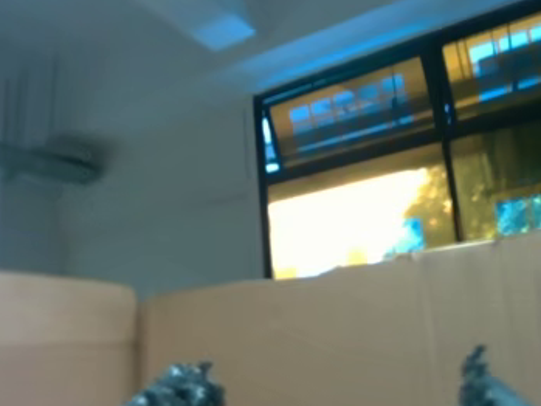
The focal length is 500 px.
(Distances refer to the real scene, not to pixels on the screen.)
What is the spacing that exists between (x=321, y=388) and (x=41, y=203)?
355.5cm

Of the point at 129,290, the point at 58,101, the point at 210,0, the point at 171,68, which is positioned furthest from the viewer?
the point at 58,101

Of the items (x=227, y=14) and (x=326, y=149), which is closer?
(x=227, y=14)

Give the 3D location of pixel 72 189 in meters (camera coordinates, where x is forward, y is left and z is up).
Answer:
(4.007, 1.469, 0.097)

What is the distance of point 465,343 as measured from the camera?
78.4 centimetres

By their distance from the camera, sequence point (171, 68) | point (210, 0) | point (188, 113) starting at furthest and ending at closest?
point (188, 113) > point (171, 68) > point (210, 0)

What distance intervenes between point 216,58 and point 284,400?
8.203 ft

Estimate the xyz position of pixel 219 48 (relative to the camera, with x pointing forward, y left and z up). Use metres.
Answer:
(3.062, 0.292, 0.916)

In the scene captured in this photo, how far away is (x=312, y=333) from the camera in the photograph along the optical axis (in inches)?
37.38

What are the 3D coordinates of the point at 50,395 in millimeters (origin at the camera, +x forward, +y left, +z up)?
(1081, 441, -393)

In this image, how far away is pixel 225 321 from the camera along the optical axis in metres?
1.076

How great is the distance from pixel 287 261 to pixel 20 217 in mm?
2035

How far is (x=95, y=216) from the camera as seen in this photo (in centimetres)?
384.3

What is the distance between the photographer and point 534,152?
2.451m

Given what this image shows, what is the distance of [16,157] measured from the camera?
11.858ft

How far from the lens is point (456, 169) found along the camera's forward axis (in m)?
2.651

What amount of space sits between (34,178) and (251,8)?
218.5 cm

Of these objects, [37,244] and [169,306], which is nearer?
[169,306]

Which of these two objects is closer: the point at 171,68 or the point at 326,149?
the point at 326,149

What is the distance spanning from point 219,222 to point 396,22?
1607 mm

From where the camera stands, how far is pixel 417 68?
2823mm

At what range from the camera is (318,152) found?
10.150 feet

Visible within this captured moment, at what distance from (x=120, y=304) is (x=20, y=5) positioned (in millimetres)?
2564
